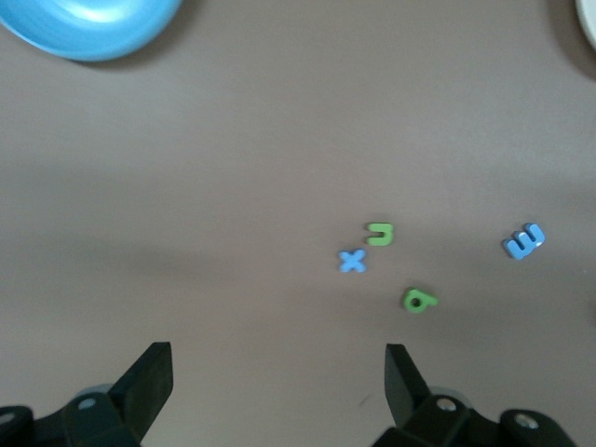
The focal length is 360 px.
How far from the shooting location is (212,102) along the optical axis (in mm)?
354

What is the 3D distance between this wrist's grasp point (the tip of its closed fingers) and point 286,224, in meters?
0.221

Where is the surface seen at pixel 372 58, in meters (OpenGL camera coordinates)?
(0.069, 0.164, -0.349)

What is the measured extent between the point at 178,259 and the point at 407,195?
9.78 inches

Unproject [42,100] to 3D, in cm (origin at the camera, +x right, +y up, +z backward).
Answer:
(-25.5, 12.5, -35.2)

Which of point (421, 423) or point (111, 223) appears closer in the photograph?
point (421, 423)

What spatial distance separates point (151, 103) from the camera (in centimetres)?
35.4

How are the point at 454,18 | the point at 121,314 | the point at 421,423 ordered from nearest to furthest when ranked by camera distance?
the point at 421,423, the point at 454,18, the point at 121,314

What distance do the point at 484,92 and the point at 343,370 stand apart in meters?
0.327

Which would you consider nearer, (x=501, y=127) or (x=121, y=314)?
(x=501, y=127)

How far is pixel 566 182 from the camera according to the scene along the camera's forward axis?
1.215 ft

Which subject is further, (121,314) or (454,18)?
(121,314)

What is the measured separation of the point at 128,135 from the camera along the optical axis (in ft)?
1.176

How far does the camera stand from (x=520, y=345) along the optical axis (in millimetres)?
401

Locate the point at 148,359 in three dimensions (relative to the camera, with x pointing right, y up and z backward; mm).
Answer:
(-56, -49, -132)

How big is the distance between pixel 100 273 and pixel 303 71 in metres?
0.297

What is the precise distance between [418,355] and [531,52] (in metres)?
0.331

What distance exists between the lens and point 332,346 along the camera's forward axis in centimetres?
39.9

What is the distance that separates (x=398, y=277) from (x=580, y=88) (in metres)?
0.260

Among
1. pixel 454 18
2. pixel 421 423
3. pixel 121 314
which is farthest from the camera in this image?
pixel 121 314

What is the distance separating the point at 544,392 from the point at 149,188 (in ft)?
1.615

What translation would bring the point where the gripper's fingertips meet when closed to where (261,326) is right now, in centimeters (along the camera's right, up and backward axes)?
(-3.3, -4.6, -22.9)

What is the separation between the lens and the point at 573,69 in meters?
0.352

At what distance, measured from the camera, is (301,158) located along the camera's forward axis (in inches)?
14.34

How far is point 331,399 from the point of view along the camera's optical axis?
1.343ft

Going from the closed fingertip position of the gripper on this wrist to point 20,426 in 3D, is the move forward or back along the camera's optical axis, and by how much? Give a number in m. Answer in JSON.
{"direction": "back", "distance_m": 0.069}

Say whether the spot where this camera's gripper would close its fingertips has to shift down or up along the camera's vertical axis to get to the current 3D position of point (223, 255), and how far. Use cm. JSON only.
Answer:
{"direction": "up", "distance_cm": 3.3}
